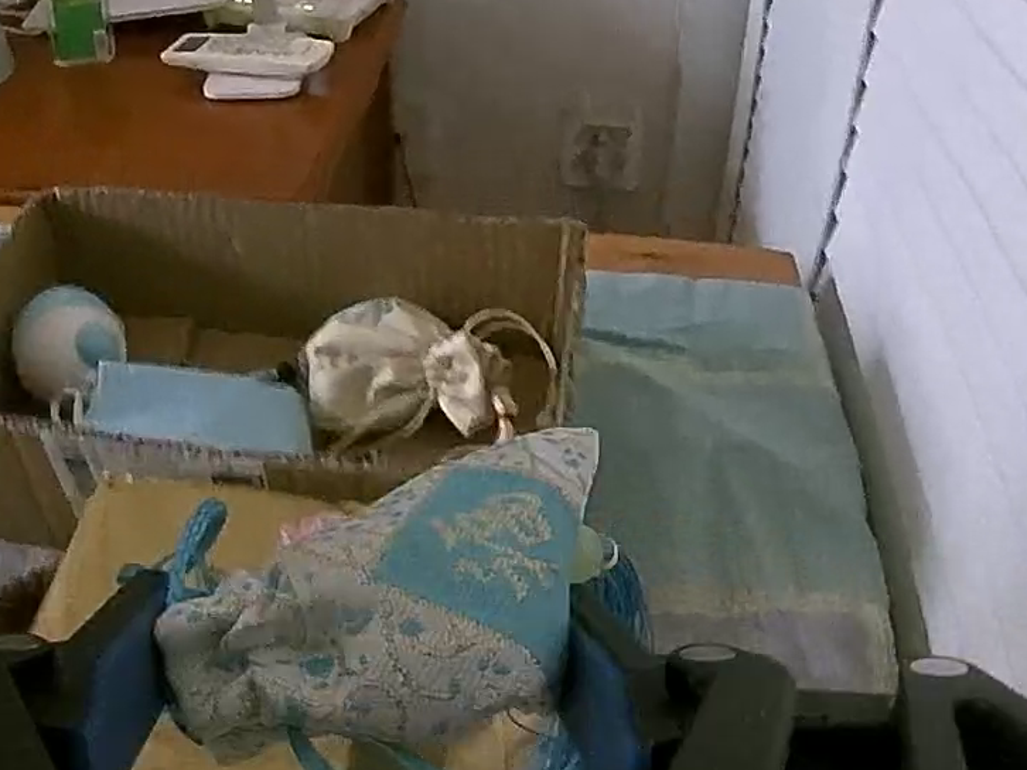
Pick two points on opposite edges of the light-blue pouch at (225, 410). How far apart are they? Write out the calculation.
Real size ≈ 7.9 cm
Edge pixels: (88, 393), (308, 421)
Size in pixels = √((308 − 88)² + (421 − 393)²) = 222 px
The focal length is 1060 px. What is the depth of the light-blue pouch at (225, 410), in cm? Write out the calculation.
Distance from the camera = focal length × real size / size in pixels = 1060 × 7.9 / 222 = 37.7 cm
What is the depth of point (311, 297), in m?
0.44
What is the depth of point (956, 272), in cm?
34.2
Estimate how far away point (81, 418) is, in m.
0.36
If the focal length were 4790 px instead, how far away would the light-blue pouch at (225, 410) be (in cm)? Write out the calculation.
Distance from the camera = focal length × real size / size in pixels = 4790 × 7.9 / 222 = 170.5 cm
